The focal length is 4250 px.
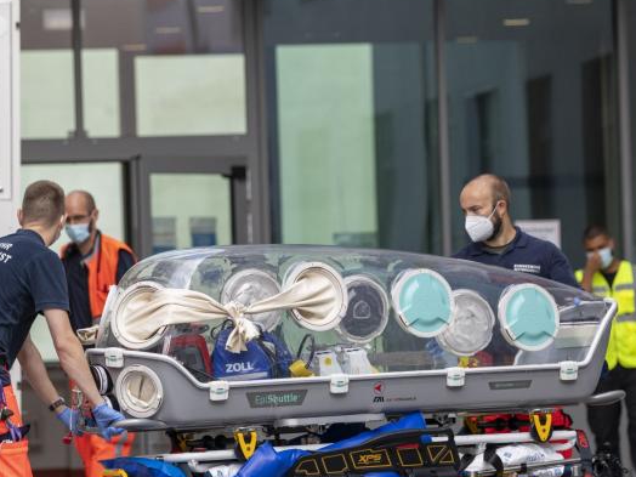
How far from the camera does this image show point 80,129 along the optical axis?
2844 cm

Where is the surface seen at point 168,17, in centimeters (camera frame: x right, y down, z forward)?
(-101, -149, 2872)

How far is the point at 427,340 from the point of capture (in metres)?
15.6

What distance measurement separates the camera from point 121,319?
1527 cm

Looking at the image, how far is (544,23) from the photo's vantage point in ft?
96.8

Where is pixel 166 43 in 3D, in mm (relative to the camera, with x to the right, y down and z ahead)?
(-1022, -1322, 28708)

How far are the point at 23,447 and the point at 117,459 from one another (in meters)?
0.37

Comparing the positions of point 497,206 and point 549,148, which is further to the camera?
point 549,148

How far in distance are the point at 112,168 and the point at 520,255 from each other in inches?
463

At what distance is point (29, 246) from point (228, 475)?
116cm

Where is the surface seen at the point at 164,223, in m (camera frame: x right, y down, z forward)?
(-1.03, -0.10, 28.44)

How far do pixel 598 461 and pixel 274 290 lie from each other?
1.47 meters

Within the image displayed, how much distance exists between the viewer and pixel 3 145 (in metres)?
23.5

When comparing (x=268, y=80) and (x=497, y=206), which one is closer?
(x=497, y=206)

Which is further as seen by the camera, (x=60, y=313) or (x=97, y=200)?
(x=97, y=200)

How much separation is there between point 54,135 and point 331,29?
2.13 meters

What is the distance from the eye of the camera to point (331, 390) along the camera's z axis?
15183mm

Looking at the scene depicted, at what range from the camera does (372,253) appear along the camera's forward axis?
1598cm

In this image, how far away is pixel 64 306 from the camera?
1527cm

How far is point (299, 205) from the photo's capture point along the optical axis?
29130 mm

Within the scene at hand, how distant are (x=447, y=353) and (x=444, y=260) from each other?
460mm
